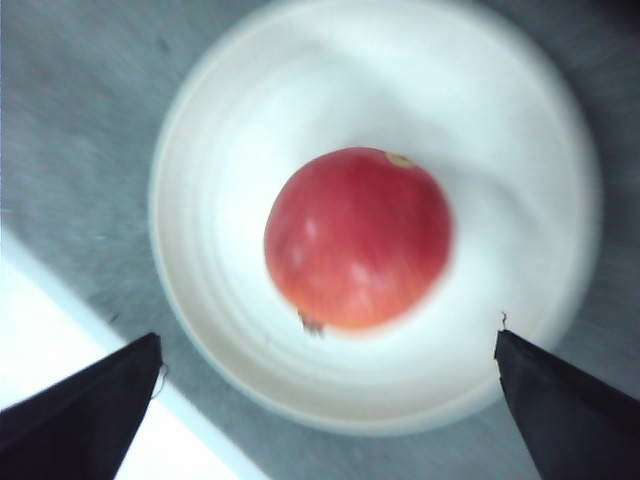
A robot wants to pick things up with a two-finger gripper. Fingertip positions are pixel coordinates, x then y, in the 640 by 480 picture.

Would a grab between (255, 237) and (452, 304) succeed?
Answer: Yes

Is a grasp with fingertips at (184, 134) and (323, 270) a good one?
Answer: No

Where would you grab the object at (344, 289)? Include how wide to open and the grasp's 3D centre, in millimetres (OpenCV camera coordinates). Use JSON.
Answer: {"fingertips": [[282, 163], [438, 307]], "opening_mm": 90, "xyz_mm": [13, -2, 192]}

